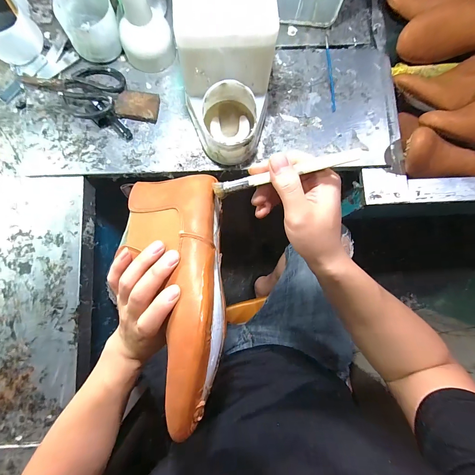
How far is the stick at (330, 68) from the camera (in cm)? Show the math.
Opposite edges: (326, 34), (334, 111)
Physical span ≈ 14.8 cm
Apparent span = √((334 - 326)² + (111 - 34)²) = 77 px
Focal length ≈ 250 px
Distance = focal length × physical span / apparent span = 250 × 14.8 / 77 = 48.1 cm
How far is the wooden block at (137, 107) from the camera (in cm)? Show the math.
Opposite edges: (114, 102), (159, 109)
Physical span ≈ 8.1 cm
Apparent span = √((159 - 114)² + (109 - 102)²) = 46 px
Distance = focal length × physical span / apparent span = 250 × 8.1 / 46 = 44.0 cm
